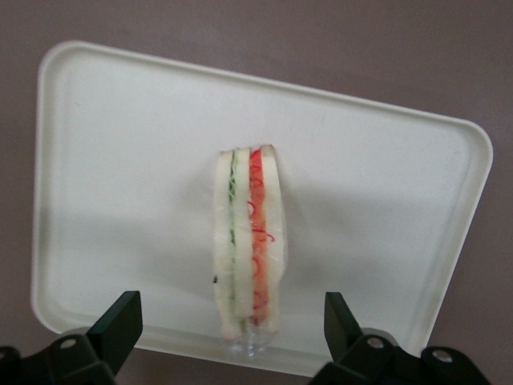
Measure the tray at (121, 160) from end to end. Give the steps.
Actual size ≈ 39.2 cm
Edge pixels: (35, 180), (455, 265)
Size in the image = √((455 - 35)² + (265 - 180)²) = 429 px
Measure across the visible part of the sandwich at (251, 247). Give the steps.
Actual size ≈ 5.2 cm
Edge pixels: (213, 247), (285, 247)
Size in the image = 285 - 213 = 72 px
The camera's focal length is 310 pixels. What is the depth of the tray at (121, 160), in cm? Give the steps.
Depth = focal length · actual size / size in the image = 310 · 39.2 / 429 = 28.3 cm
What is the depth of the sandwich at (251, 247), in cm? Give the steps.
Depth = focal length · actual size / size in the image = 310 · 5.2 / 72 = 22.4 cm
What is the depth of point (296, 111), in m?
0.26
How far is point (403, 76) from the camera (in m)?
0.26
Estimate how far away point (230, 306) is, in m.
0.23
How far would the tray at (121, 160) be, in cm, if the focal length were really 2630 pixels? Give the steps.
Depth = focal length · actual size / size in the image = 2630 · 39.2 / 429 = 240.3 cm
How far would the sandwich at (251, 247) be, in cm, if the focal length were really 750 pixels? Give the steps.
Depth = focal length · actual size / size in the image = 750 · 5.2 / 72 = 54.2 cm
